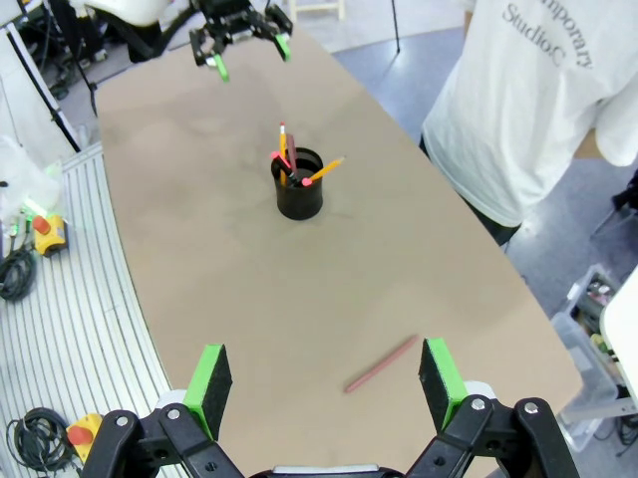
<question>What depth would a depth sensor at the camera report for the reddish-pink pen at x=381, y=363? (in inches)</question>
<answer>Around 20.4 in.</answer>
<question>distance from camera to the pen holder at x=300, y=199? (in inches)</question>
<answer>Somewhere near 22.5 in.</answer>
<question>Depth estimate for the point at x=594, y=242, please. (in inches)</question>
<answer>It's roughly 65.1 in from the lens.</answer>
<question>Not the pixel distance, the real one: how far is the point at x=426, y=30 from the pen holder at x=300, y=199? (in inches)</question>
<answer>Close to 108.3 in.</answer>
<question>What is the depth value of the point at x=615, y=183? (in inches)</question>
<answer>Around 72.8 in.</answer>
